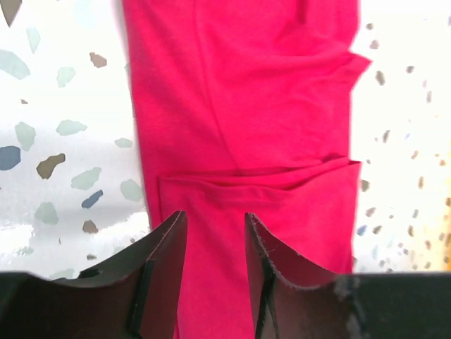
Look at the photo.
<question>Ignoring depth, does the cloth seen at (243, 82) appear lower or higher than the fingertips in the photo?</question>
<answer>higher</answer>
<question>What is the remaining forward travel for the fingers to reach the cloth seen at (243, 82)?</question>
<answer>about 12.5 cm</answer>
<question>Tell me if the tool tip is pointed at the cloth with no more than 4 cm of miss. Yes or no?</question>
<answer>yes</answer>
